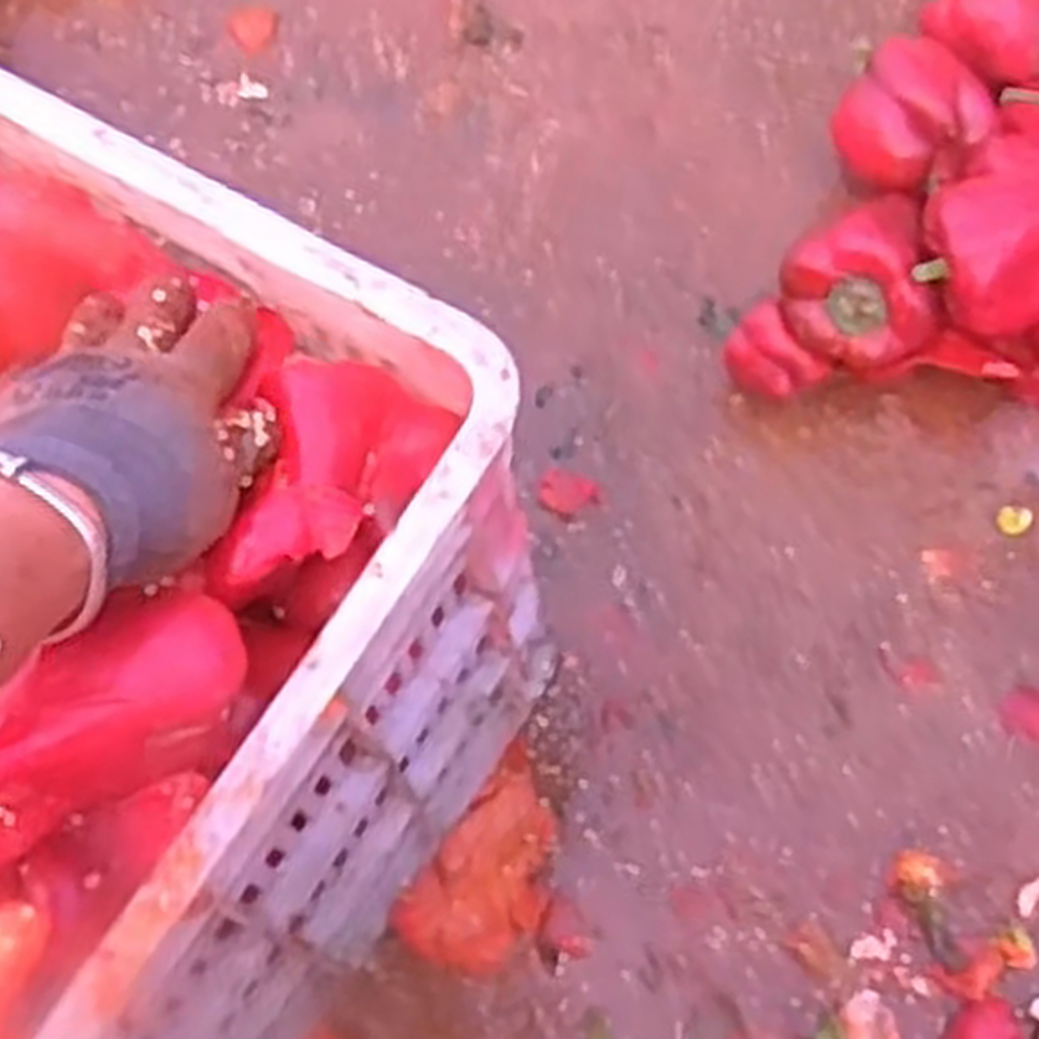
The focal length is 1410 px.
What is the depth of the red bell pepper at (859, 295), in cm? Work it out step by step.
Edge pixels: (865, 200), (864, 374)
Actual span ~ 9.3 cm
Apparent span = sqrt((865 - 864)**2 + (374 - 200)**2) = 174 px
Distance from the camera = focal length * actual span / apparent span = 1410 * 9.3 / 174 = 75.4 cm
